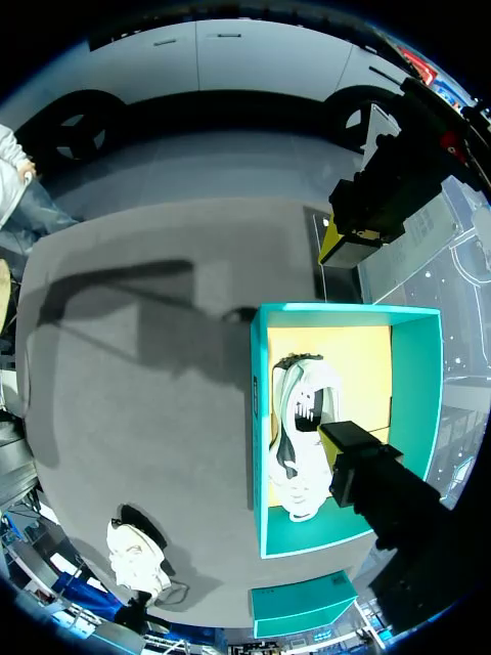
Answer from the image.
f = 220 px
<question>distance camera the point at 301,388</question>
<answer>26.5 centimetres.</answer>
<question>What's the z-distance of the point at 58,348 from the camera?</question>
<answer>33.8 centimetres.</answer>
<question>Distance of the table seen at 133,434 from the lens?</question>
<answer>33.4 centimetres.</answer>
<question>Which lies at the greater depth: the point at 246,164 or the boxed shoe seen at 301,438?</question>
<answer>The point at 246,164.</answer>
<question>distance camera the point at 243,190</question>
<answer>39.7 centimetres.</answer>
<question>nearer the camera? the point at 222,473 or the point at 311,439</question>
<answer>The point at 311,439.</answer>
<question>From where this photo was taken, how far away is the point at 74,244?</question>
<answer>36.1 centimetres.</answer>
